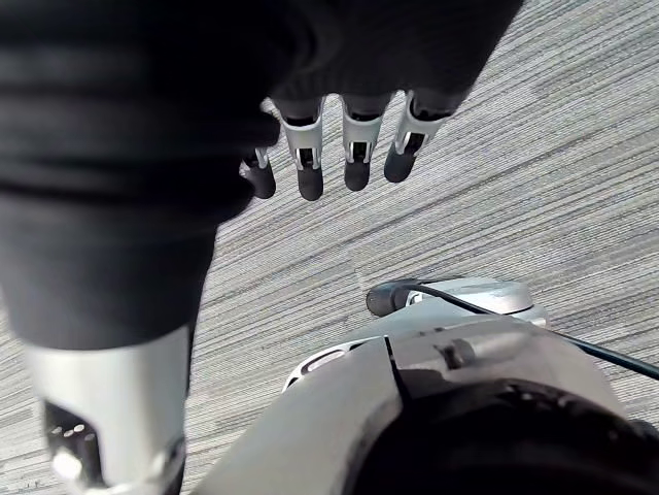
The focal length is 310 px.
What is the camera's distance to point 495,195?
50.3 cm

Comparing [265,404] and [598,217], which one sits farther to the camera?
[265,404]

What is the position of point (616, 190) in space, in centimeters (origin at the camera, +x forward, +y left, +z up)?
(45.0, -43.1, 9.9)

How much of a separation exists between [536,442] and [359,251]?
513 mm

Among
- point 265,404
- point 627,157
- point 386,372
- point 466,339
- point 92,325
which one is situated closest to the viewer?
point 92,325

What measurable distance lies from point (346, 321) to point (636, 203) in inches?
18.59

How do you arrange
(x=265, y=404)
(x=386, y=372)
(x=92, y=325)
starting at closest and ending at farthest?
1. (x=92, y=325)
2. (x=386, y=372)
3. (x=265, y=404)

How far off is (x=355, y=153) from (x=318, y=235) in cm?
45.0

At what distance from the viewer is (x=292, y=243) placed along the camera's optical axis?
643mm

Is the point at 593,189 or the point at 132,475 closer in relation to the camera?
the point at 132,475

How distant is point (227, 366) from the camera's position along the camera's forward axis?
2.304ft

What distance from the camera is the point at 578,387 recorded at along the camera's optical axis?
0.12m

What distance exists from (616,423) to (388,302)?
1.414ft

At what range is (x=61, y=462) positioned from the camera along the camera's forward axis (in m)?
0.07

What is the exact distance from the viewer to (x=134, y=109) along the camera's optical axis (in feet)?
0.14

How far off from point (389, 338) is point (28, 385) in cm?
154.7

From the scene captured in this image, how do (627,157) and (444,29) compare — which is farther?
(627,157)

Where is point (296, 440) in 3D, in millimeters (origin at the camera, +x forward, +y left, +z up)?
(85, 7, -49)

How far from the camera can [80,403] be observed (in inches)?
2.40

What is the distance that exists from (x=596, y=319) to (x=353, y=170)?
489mm

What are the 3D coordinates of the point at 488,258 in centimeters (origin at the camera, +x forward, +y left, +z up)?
(50.2, -27.0, 0.0)

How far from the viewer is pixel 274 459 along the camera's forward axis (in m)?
0.08

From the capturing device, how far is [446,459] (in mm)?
69
